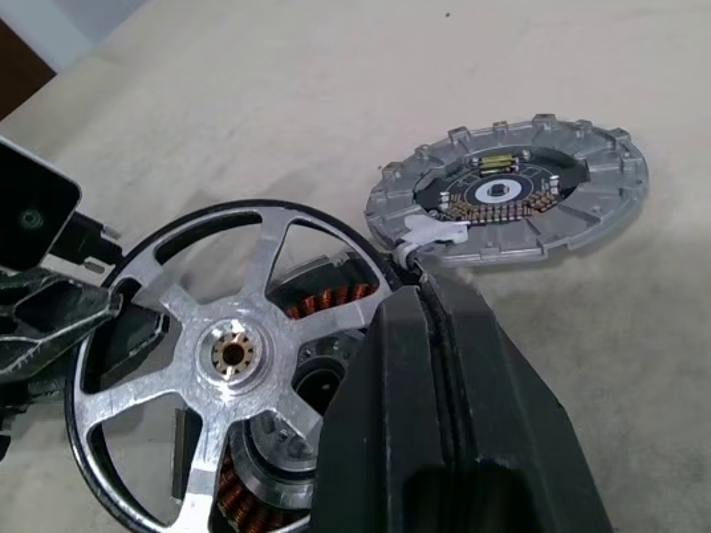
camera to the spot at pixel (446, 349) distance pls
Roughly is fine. About 7 cm.
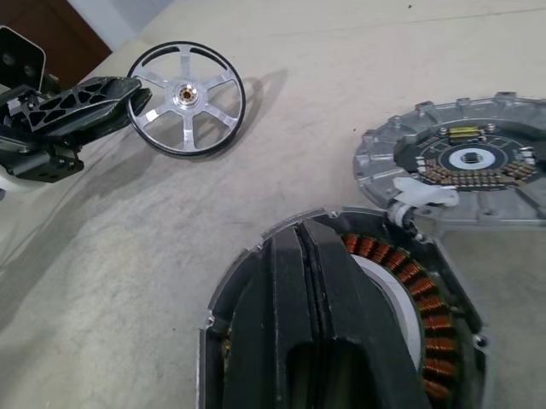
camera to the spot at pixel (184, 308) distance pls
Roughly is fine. About 17 cm.
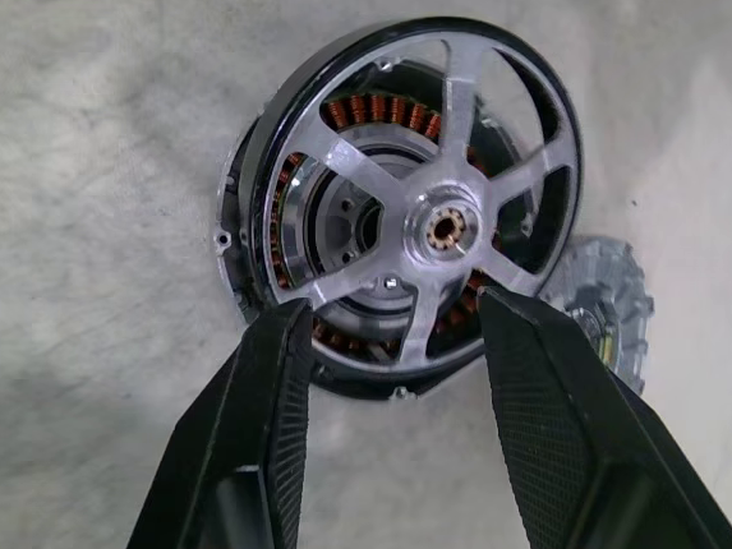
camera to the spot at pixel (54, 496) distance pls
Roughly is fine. About 10 cm.
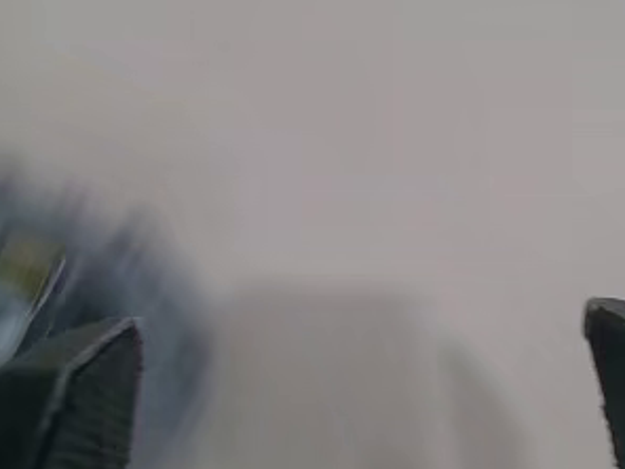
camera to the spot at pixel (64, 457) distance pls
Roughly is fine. About 7 cm.
